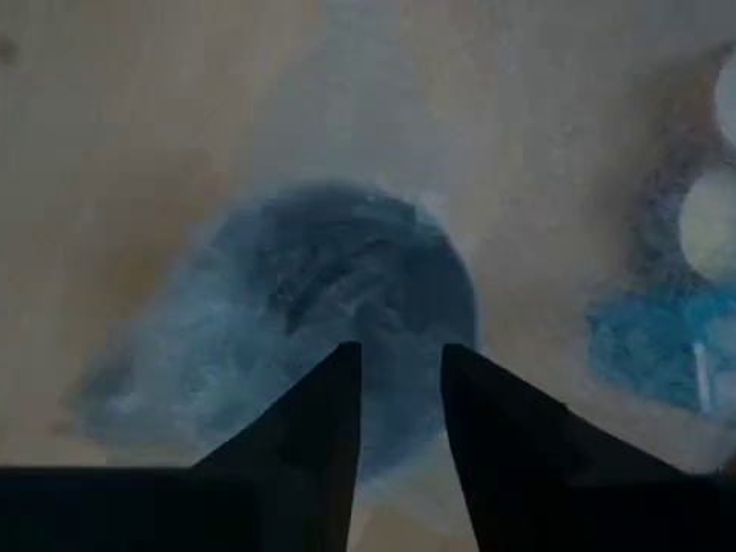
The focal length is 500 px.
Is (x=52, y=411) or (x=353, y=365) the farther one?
(x=52, y=411)

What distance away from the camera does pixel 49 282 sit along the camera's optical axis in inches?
7.90

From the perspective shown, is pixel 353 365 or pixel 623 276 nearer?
pixel 353 365

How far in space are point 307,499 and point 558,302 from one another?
0.837 feet

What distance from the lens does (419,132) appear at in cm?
24.2

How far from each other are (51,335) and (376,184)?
157 millimetres

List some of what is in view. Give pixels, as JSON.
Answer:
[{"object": "mug", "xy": [321, 301]}]

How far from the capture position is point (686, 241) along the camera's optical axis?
25.5 centimetres

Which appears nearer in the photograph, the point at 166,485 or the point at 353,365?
the point at 166,485

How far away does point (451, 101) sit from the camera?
245 mm

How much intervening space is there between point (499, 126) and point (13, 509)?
0.256 meters

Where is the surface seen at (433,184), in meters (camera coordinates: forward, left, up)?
(0.247, -0.032, 0.045)

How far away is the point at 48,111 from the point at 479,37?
197 millimetres

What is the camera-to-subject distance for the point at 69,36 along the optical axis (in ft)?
0.638

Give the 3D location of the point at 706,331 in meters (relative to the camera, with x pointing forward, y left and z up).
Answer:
(0.255, -0.171, -0.028)

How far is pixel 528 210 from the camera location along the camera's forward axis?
26.4 cm

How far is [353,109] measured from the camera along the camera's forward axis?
0.759ft

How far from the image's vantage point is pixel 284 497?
0.116ft
